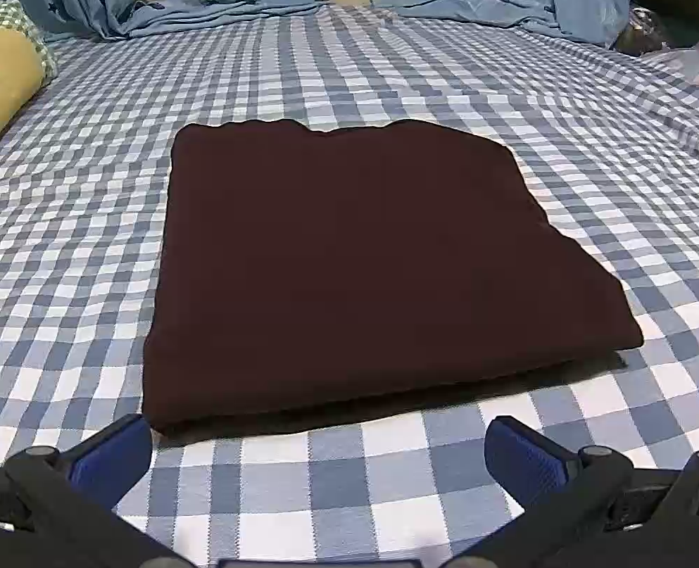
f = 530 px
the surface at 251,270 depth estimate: 310 millimeters
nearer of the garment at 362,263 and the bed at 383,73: the garment
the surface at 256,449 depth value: 247 millimeters
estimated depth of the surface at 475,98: 669 millimeters
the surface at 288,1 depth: 1196 millimeters
